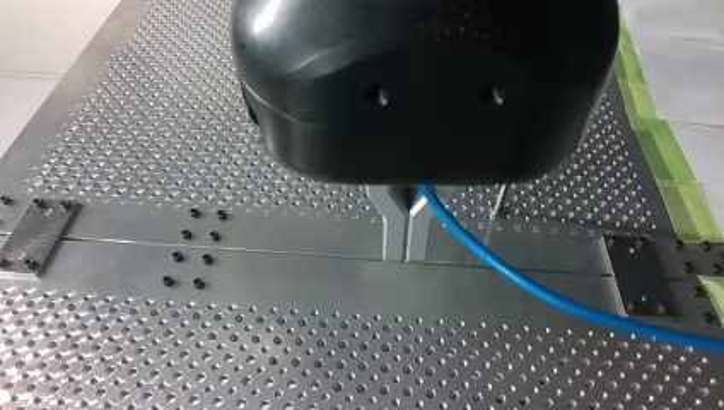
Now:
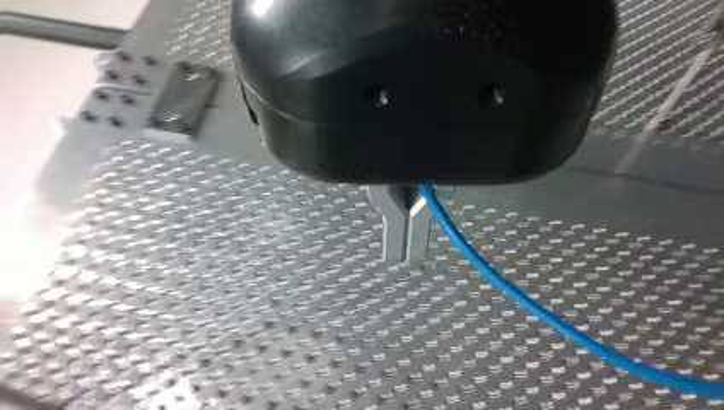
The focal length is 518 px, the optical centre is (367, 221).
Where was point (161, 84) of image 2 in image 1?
[15, 223]
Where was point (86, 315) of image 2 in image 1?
out of view
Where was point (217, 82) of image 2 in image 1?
[73, 215]
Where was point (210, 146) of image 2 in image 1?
[60, 281]
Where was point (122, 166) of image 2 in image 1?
out of view
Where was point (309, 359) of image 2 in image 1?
out of view
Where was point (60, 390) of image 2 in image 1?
out of view
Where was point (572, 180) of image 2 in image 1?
[423, 278]
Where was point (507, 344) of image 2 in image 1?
out of view
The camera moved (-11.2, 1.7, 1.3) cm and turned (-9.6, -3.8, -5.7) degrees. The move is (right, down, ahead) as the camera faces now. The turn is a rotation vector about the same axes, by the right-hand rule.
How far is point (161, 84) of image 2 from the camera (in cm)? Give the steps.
Match in image 1: (15, 223)
Lens distortion: small
Corrected for the turn = (15, 223) rotated by (9.6, 3.8, 5.7) degrees = (63, 105)
Disparity in x = 63 - 161 = -98 px
Pixels from centre = 63 - 367 = -304 px
Depth = (focal length * move right - pixels from centre * move ahead) / disparity = (518 * (-11.2) - (-304) * 1.3) / (-98) = (-5801.6 - (-395.2)) / (-98) = -5406.4 / (-98) = 55.2 cm
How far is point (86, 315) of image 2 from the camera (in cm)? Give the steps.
Match in image 1: out of view, so can't triangulate
Estimated depth ~ 42.4 cm
